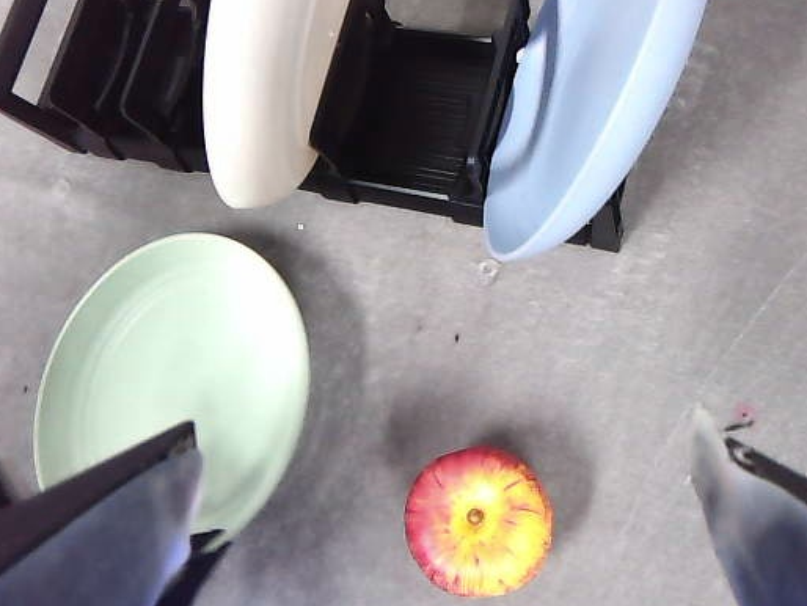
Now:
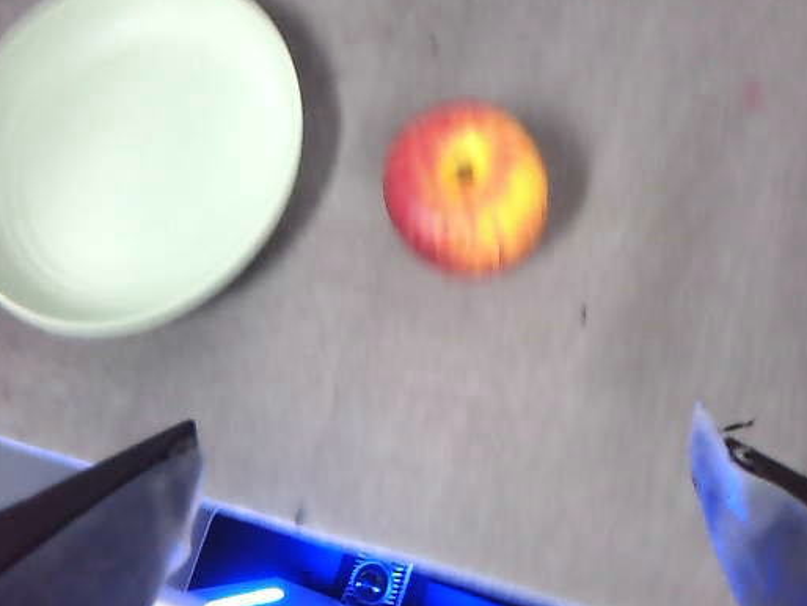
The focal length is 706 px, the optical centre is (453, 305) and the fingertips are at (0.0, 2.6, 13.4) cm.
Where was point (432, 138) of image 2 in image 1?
[447, 485]
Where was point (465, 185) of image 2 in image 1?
[476, 527]
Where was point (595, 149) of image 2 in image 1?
[600, 459]
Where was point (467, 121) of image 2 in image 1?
[477, 474]
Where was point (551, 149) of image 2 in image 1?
[561, 453]
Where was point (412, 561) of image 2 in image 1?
out of view
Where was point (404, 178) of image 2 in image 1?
[422, 520]
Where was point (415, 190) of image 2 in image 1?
[431, 534]
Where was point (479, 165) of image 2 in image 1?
[489, 512]
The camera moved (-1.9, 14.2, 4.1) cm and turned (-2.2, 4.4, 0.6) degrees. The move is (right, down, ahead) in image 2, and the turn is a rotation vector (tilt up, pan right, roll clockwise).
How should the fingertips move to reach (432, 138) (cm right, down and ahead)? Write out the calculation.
Same point in image 1: (447, 485)
Lens distortion: small
With the camera's turn undone = (447, 485) rotated by (2.2, -4.4, -0.6) degrees = (395, 457)
Disparity in y = 457 - 138 = 319 px
Pixels from centre = 457 - 305 = 152 px
Depth = (focal length · move down - pixels from centre · move ahead) / disparity = (706 · 14.2 - 152 · 4.1) / 319 = (10025.2 - 623.2) / 319 = 9402 / 319 = 29.5 cm
Right of the camera = (x - centre x) · depth / focal length = (432 - 453) · 29.5 / 706 = -0.9 cm
Down from the camera = (y - centre y) · depth / focal length = (138 - 305) · 29.5 / 706 = -7.0 cm
Offset = (right, down, depth) - fingertips = (-0.9, -7.0, 29.5) - (0.0, 2.6, 13.4) = (-0.9, -9.6, 16.1) cm
Between the fingers? no
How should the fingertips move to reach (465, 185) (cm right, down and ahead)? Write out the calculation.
Same point in image 1: (476, 527)
Lens distortion: small
With the camera's turn undone = (476, 527) rotated by (2.2, -4.4, -0.6) degrees = (424, 498)
Disparity in y = 498 - 185 = 313 px
Pixels from centre = 498 - 305 = 193 px
Depth = (focal length · move down - pixels from centre · move ahead) / disparity = (706 · 14.2 - 193 · 4.1) / 313 = (10025.2 - 791.3) / 313 = 9233.9 / 313 = 29.5 cm
Right of the camera = (x - centre x) · depth / focal length = (465 - 453) · 29.5 / 706 = 0.5 cm
Down from the camera = (y - centre y) · depth / focal length = (185 - 305) · 29.5 / 706 = -5.0 cm
Offset = (right, down, depth) - fingertips = (0.5, -5.0, 29.5) - (0.0, 2.6, 13.4) = (0.5, -7.6, 16.1) cm
Between the fingers? no
